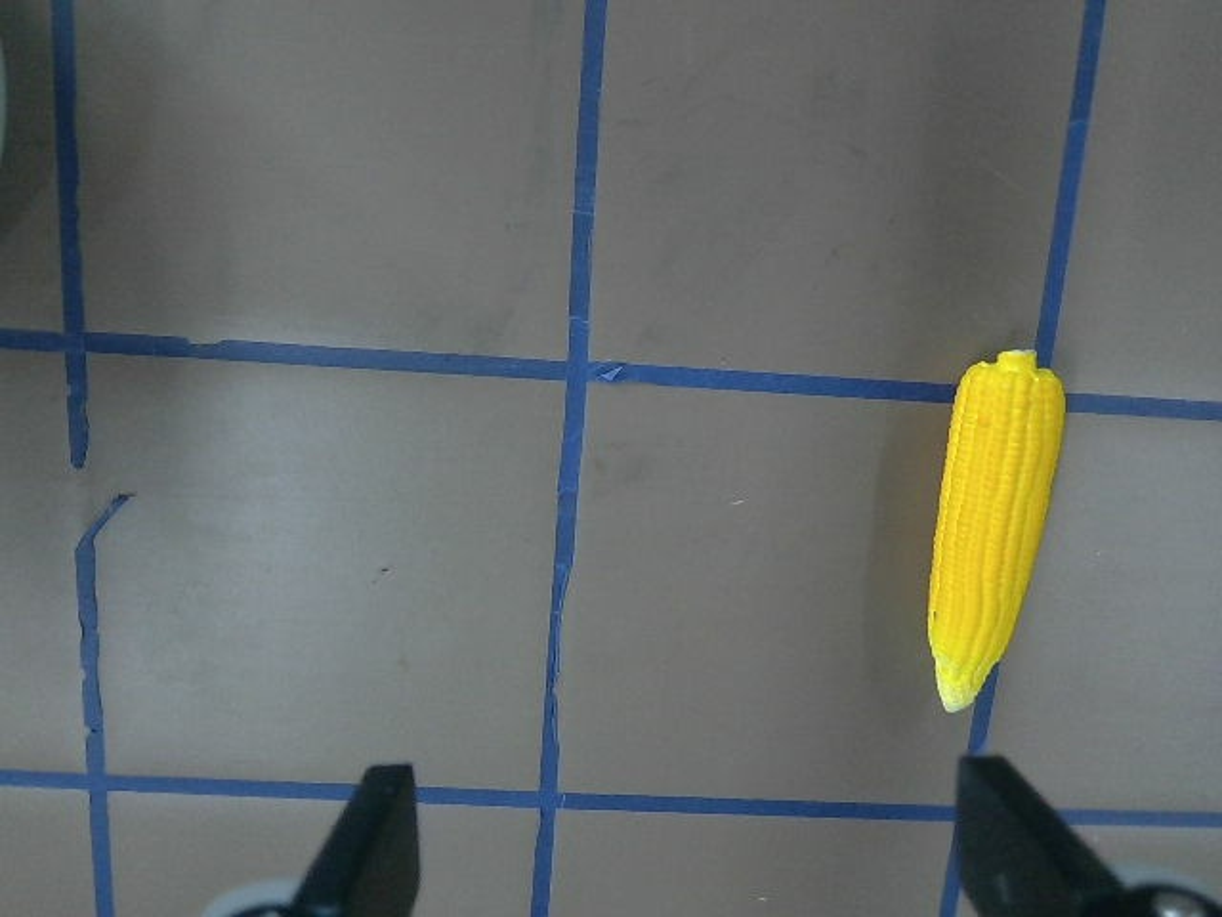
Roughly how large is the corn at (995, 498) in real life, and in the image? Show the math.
Actual size ≈ 18.3 cm
Opposite edges: (965, 706), (1017, 352)
Size in the image = √((1017 - 965)² + (706 - 352)²) = 358 px
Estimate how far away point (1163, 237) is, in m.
0.44
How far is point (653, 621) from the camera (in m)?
0.47
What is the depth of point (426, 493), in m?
0.45
